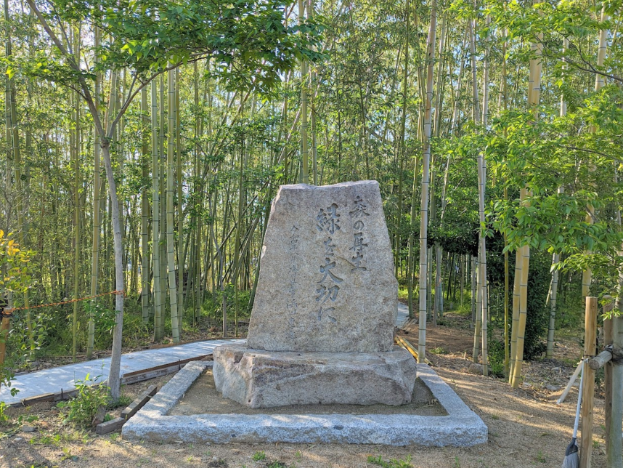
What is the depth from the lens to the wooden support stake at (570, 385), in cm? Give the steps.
Opposite edges: (583, 361), (557, 404)
True size across the view ≈ 40.0 cm
Size in the image = √((583 - 557)² + (404 - 361)²) = 50 px
Focal length ≈ 500 px
Distance from the camera = focal length · true size / size in the image = 500 · 40.0 / 50 = 400.0 cm
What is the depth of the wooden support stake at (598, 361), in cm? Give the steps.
Opposite edges: (588, 366), (612, 353)
True size across the view ≈ 14.9 cm
Size in the image = √((612 - 588)² + (366 - 353)²) = 27 px
Distance from the camera = focal length · true size / size in the image = 500 · 14.9 / 27 = 275.9 cm
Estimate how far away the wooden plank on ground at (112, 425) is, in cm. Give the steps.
Opposite edges: (95, 428), (125, 422)
True size across the view ≈ 21.5 cm
Size in the image = √((125 - 95)² + (428 - 422)²) = 31 px
Distance from the camera = focal length · true size / size in the image = 500 · 21.5 / 31 = 346.8 cm
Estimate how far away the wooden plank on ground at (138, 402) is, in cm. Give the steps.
Opposite edges: (122, 418), (156, 386)
True size across the view ≈ 35.6 cm
Size in the image = √((156 - 122)² + (418 - 386)²) = 47 px
Distance from the camera = focal length · true size / size in the image = 500 · 35.6 / 47 = 378.7 cm
